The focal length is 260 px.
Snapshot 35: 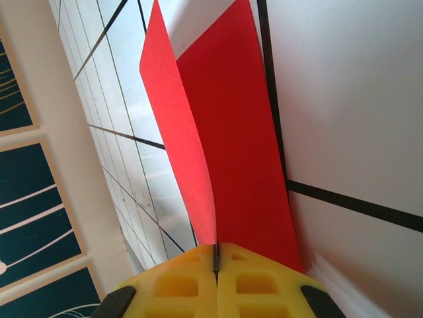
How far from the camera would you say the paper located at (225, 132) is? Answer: Approx. 9.7 cm.
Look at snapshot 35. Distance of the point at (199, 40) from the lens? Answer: Approx. 10.7 cm.
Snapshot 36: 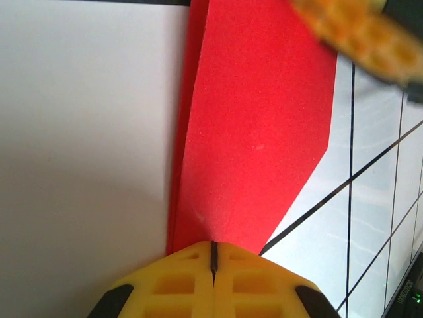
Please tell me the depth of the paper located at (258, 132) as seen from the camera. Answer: Approx. 10.3 cm.
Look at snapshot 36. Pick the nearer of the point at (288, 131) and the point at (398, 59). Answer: The point at (398, 59).
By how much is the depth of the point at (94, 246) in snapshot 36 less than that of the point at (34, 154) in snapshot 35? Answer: 52.5 cm.
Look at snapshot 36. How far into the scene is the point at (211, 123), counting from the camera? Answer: Approx. 8.6 cm.
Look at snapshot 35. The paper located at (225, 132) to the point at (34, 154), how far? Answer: Approx. 64.5 cm.
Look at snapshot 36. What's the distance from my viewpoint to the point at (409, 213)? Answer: Approx. 30.6 cm.
